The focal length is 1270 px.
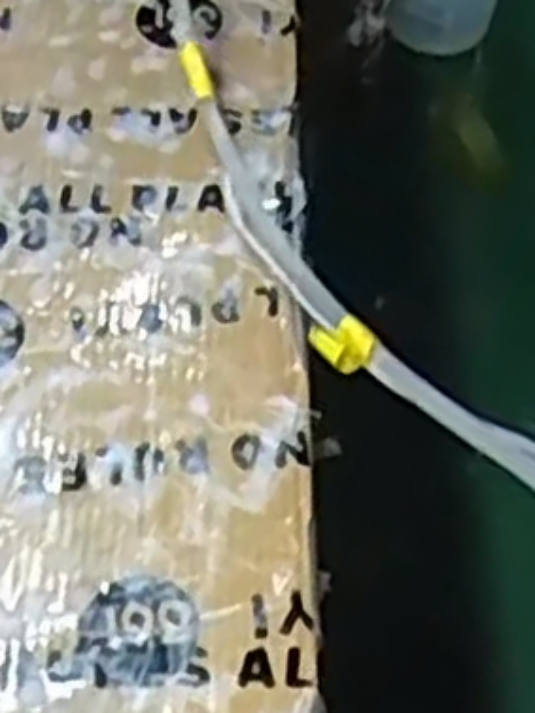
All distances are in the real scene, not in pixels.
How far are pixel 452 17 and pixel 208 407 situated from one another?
1.374ft

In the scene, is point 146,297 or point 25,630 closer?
point 25,630

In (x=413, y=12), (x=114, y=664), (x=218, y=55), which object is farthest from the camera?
(x=413, y=12)

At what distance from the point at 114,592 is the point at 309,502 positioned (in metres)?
0.066

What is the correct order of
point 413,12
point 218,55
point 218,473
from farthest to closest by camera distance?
1. point 413,12
2. point 218,55
3. point 218,473

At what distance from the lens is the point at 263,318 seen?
432mm

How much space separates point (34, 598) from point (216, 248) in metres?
0.141

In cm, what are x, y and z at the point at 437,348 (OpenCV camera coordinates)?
(19.0, -0.8, 142.1)

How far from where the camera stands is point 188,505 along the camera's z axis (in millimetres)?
390

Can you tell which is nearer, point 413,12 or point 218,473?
point 218,473

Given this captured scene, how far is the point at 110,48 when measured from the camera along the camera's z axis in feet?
1.656

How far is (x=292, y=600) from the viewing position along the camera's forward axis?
1.222ft

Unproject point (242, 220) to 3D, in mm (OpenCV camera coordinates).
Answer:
(-8, -47, 440)

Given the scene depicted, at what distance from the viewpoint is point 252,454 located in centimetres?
40.1

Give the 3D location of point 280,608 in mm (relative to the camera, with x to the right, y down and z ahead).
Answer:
(4, 73, 372)

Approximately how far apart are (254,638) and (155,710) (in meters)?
0.035

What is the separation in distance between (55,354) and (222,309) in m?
0.058

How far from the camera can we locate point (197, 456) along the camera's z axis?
0.400 metres

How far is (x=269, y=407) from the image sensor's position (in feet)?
1.347

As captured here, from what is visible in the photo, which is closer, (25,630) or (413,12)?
(25,630)

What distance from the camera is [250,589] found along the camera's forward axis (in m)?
0.376

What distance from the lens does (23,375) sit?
412 mm

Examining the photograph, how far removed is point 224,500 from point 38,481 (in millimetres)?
57
